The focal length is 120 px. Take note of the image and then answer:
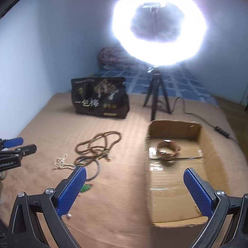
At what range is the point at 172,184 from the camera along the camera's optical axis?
22.7cm

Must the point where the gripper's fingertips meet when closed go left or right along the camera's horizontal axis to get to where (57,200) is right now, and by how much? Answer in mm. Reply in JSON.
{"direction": "left", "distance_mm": 58}

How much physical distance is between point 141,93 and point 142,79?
0.899ft

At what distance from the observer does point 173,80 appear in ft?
2.732

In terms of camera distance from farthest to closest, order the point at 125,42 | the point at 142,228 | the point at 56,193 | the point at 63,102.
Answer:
the point at 63,102 → the point at 125,42 → the point at 142,228 → the point at 56,193

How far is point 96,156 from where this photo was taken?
0.314 metres

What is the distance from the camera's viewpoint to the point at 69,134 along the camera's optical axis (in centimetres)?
39.1

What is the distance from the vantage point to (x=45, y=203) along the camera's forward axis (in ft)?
0.162

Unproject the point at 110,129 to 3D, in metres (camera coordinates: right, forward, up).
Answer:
(-0.048, 0.401, -0.018)

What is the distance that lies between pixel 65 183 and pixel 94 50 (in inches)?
48.40

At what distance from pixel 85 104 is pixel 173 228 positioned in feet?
1.613

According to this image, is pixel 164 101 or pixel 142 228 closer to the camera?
pixel 142 228

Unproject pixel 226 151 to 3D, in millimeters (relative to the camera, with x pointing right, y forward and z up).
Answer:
(349, 276, -88)

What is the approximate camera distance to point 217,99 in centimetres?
129.9

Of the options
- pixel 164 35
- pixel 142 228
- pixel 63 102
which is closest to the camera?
pixel 142 228

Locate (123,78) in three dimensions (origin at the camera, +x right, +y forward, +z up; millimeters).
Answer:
(-2, 374, 153)

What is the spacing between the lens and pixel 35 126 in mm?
446

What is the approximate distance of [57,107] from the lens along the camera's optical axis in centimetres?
56.0

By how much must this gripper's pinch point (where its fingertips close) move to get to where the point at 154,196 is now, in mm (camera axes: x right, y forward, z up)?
(52, 84, -109)

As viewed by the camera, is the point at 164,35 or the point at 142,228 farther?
the point at 164,35

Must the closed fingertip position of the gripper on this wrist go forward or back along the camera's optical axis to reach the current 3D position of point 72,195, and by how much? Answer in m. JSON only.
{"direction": "back", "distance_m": 0.052}

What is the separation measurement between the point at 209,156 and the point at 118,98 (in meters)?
0.341

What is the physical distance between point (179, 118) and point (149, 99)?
17.9 centimetres

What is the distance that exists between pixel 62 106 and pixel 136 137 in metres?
0.438

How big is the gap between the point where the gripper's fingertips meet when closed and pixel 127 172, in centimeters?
16.3

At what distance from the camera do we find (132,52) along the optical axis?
1.046 ft

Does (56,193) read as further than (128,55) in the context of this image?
No
